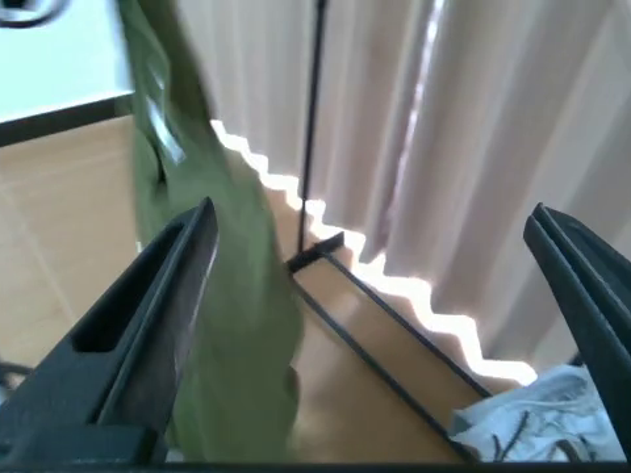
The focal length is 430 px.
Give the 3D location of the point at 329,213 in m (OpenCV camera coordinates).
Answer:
(0.045, -0.070, 1.317)

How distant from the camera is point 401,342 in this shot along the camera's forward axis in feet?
3.609

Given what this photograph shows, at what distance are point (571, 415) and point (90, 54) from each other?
6.606ft

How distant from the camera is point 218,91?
1.472 metres

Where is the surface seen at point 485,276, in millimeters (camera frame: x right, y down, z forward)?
(405, 96, 988)

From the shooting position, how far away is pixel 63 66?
68.55 inches

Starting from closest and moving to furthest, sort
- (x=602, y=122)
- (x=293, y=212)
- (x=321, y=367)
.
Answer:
(x=602, y=122), (x=321, y=367), (x=293, y=212)

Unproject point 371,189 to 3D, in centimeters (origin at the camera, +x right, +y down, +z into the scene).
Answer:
(15.1, -12.4, 113.5)

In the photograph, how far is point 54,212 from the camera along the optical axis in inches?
57.77

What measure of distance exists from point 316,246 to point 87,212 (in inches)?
30.80

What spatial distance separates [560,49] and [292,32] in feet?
2.116

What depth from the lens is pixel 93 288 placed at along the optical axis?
1.240 meters

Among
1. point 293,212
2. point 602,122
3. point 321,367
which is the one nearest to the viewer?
point 602,122

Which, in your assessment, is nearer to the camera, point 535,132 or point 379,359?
point 535,132

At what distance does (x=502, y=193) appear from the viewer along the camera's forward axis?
2.766ft

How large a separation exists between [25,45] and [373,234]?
1474mm

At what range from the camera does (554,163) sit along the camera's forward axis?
75.1cm

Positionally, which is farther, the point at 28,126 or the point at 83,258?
the point at 28,126

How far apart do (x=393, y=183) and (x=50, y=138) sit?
1.460 meters

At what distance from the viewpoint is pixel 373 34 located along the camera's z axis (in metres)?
0.881

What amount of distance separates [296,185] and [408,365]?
674 millimetres

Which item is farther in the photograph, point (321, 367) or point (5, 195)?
point (5, 195)

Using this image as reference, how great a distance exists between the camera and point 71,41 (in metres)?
1.707
